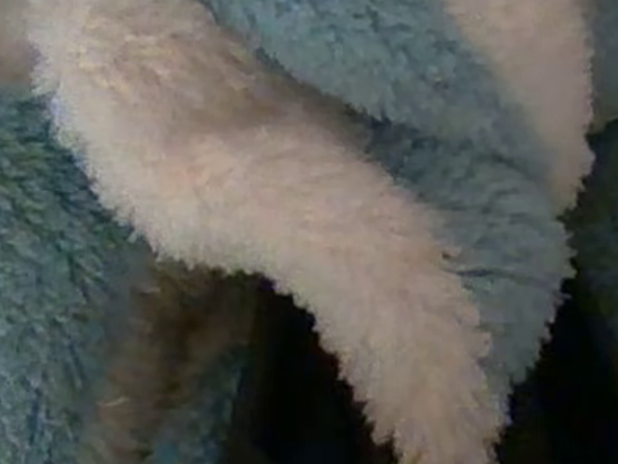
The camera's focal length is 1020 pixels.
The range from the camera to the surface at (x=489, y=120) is 4 inches.
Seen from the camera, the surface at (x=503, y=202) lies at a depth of 4 inches.
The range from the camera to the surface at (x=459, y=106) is 4 inches.
